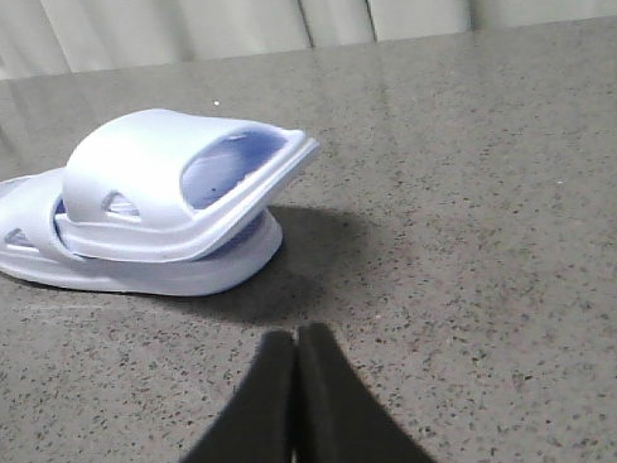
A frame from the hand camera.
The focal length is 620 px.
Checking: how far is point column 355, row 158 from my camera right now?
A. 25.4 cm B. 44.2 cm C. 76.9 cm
B. 44.2 cm
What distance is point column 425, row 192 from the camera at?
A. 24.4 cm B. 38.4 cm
B. 38.4 cm
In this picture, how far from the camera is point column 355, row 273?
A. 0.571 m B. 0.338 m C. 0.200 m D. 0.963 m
B. 0.338 m
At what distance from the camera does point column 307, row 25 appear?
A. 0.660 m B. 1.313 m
A. 0.660 m
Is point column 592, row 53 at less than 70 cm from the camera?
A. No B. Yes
B. Yes
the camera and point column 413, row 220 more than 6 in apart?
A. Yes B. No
A. Yes
